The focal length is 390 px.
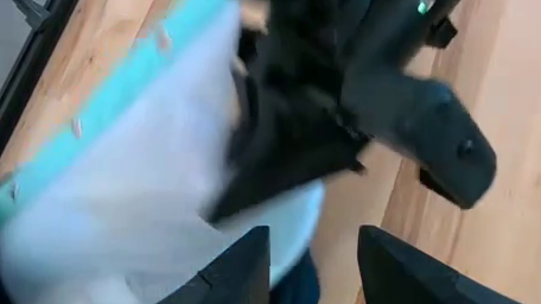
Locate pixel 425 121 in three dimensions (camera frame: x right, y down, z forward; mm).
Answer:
(42, -8, 104)

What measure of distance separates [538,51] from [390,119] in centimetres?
30.3

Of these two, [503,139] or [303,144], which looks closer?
[303,144]

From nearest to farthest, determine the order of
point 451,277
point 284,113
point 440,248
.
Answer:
1. point 451,277
2. point 284,113
3. point 440,248

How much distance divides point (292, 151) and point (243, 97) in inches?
1.48

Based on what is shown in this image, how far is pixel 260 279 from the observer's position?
79 millimetres

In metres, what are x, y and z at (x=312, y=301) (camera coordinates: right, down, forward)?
(0.035, 0.124, 0.310)

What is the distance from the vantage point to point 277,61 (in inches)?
6.40

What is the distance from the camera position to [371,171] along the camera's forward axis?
333 millimetres

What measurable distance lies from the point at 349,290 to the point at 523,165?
175mm

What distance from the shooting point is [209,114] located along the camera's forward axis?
0.205 metres

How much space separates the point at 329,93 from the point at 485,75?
0.810ft

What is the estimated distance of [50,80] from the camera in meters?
0.450

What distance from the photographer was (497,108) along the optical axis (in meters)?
0.323

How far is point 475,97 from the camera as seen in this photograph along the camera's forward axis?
33.0 centimetres

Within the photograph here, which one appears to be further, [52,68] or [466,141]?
[52,68]

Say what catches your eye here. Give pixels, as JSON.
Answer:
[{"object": "pouch", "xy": [126, 210]}]

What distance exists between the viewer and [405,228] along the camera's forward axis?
0.312 meters
